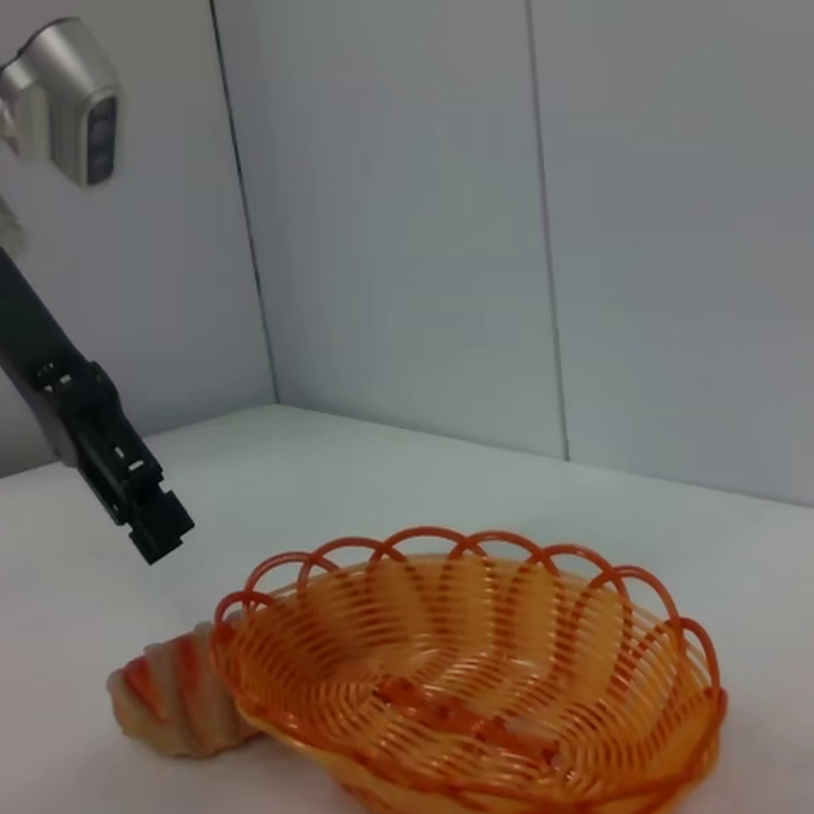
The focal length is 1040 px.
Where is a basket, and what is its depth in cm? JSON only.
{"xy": [467, 687], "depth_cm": 40.1}
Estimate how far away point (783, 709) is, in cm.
38.7
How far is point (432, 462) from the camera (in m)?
0.760
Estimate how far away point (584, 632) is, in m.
0.392
